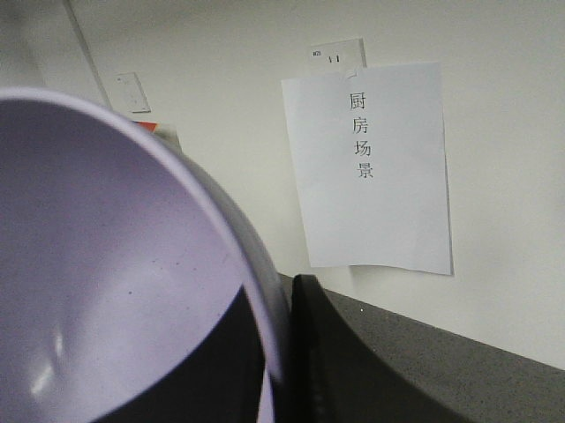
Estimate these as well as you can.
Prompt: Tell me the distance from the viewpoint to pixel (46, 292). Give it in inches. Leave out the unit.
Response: 6.2

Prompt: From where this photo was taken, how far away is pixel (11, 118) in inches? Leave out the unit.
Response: 4.7

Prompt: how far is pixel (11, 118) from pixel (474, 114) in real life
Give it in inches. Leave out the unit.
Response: 19.9

